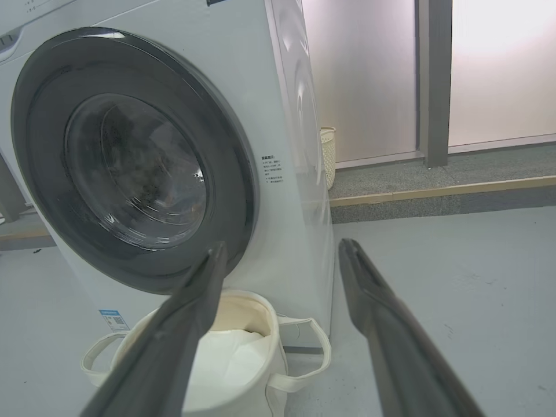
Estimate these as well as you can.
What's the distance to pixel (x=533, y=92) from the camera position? 46.7 in
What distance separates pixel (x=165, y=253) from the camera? 23.8 in
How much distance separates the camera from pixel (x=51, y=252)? 65.5 in
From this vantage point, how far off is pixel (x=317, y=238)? 25.0 in
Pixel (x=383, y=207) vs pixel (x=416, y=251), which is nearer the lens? pixel (x=416, y=251)
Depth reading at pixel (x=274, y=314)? 20.7 in
